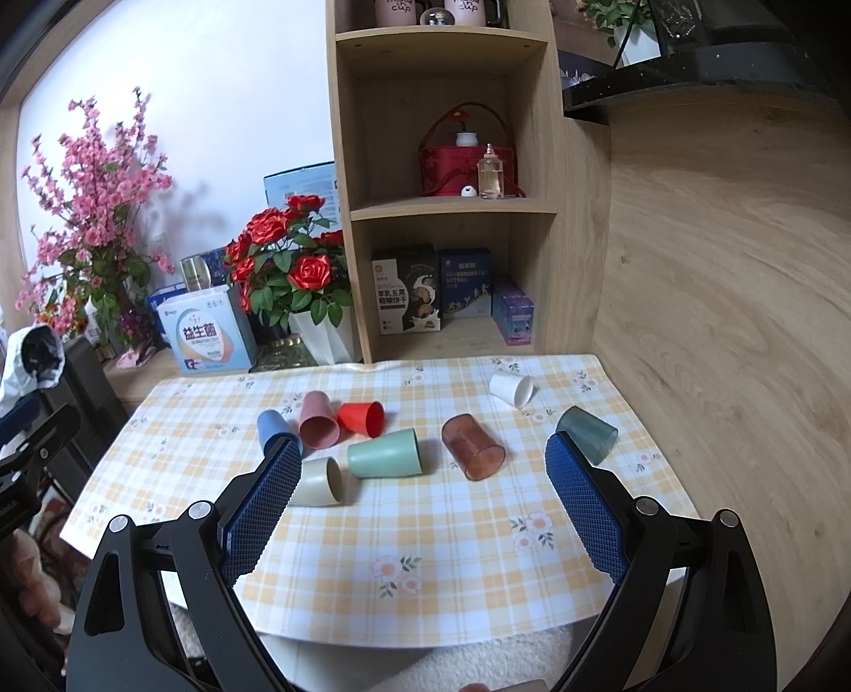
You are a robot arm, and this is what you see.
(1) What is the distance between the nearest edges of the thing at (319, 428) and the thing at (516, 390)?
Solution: 29.2 centimeters.
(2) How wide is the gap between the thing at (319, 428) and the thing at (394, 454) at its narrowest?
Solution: 7.7 centimeters.
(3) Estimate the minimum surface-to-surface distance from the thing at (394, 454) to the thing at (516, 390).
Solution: 21.0 centimeters.
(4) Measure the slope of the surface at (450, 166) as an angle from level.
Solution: 83 degrees.
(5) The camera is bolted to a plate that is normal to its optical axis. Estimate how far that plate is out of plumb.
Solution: 30 degrees.
